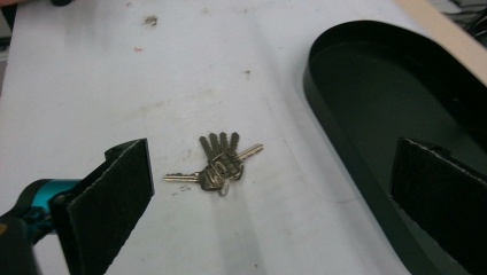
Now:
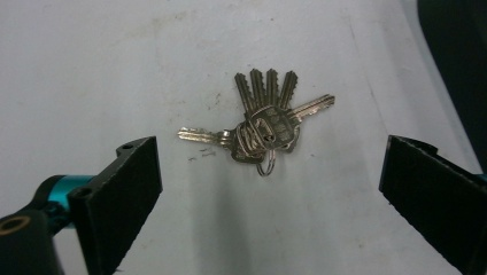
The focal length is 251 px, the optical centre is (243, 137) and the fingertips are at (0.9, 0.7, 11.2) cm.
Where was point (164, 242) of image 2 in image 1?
[158, 253]
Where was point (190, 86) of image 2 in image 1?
[169, 147]
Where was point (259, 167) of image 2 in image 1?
[220, 192]
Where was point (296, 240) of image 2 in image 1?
[249, 236]
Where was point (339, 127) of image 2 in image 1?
[267, 163]
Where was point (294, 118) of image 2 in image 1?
[239, 159]
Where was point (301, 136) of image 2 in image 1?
[245, 171]
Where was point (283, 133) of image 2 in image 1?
[232, 169]
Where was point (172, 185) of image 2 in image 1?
[161, 213]
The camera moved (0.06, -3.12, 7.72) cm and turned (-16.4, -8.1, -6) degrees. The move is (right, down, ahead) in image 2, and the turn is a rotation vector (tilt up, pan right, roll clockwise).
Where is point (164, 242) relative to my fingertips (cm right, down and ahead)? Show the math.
Same point in image 1: (158, 253)
Lens distortion: small
With the camera's turn undone = (158, 253) rotated by (16.4, 8.1, 6) degrees = (194, 165)
Parallax in y = 165 − 242 = -77 px
Pixels from centre = 165 − 137 = 28 px
Depth = (focal length × move down − pixels from centre × move ahead) / parallax = (251 × (-3.12) − 28 × 7.72) / (-77) = (-783.12 − 216.16) / (-77) = -999.28 / (-77) = 13.0 cm
Right of the camera = (x − centre x) × depth / focal length = (164 − 243) × 13.0 / 251 = -4.1 cm
Down from the camera = (y − centre y) × depth / focal length = (242 − 137) × 13.0 / 251 = 5.4 cm
Offset = (right, down, depth) − fingertips = (-4.1, 5.4, 13.0) − (0.9, 0.7, 11.2) = (-5.0, 4.7, 1.8) cm
Between the fingers? no
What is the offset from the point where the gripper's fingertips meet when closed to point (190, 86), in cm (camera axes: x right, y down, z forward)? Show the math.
Same point in image 1: (169, 147)
Lens distortion: small
With the camera's turn undone = (169, 147) rotated by (16.4, 8.1, 6) degrees = (208, 69)
Parallax in x = 208 − 190 = 18 px
Pixels from centre = 208 − 243 = -35 px
Depth = (focal length × move right − pixels from centre × move ahead) / parallax = (251 × 0.06 − (-35) × 7.72) / 18 = (15.06 − (-270.2)) / 18 = 285.26 / 18 = 15.8 cm
Right of the camera = (x − centre x) × depth / focal length = (190 − 243) × 15.8 / 251 = -3.3 cm
Down from the camera = (y − centre y) × depth / focal length = (86 − 137) × 15.8 / 251 = -3.2 cm
Offset = (right, down, depth) − fingertips = (-3.3, -3.2, 15.8) − (0.9, 0.7, 11.2) = (-4.2, -3.9, 4.6) cm
Between the fingers? no
